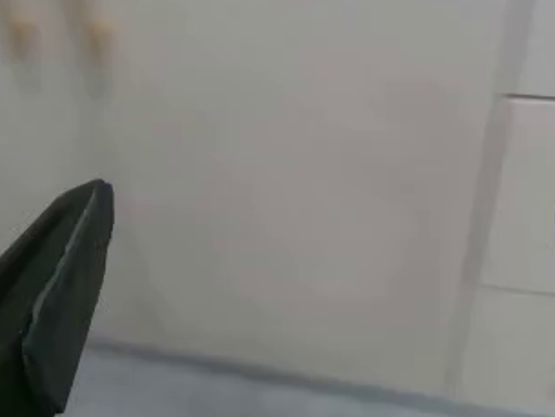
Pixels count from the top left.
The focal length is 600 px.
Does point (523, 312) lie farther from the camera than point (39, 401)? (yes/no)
yes
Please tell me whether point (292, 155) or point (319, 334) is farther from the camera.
I'd go with point (319, 334).
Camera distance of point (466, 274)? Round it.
I'd say 65 cm.
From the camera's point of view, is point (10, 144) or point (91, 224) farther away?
It would be point (10, 144).
